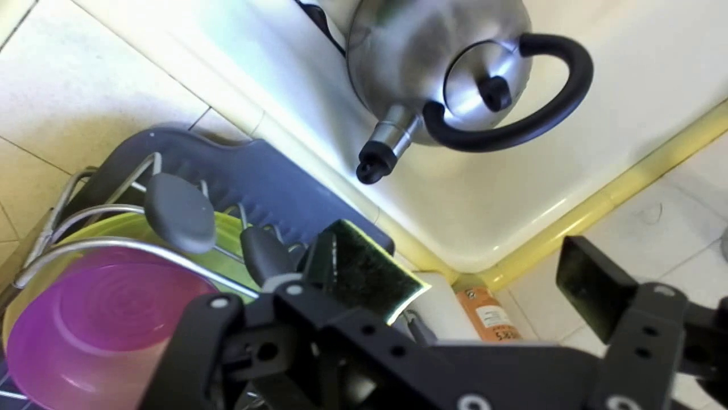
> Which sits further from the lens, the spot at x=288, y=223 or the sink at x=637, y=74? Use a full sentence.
Comparing how far the sink at x=637, y=74 and the spot at x=288, y=223 are from the camera, the farther is the sink at x=637, y=74.
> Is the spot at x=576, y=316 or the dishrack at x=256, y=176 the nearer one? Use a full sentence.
Comparing the spot at x=576, y=316 and the dishrack at x=256, y=176, the smaller distance from the camera belongs to the dishrack at x=256, y=176.
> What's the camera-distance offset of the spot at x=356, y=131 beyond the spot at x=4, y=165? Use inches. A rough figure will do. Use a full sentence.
Depth-wise, the spot at x=356, y=131 exceeds the spot at x=4, y=165 by 7 inches.
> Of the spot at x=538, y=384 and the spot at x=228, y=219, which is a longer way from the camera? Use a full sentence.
When the spot at x=538, y=384 and the spot at x=228, y=219 are compared by camera distance, the farther is the spot at x=228, y=219.
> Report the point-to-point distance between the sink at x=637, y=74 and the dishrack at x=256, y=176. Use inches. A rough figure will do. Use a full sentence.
The distance of the sink at x=637, y=74 from the dishrack at x=256, y=176 is about 19 inches.
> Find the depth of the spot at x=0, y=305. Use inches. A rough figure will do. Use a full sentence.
Relative to the camera, the spot at x=0, y=305 sits at a depth of 9 inches.
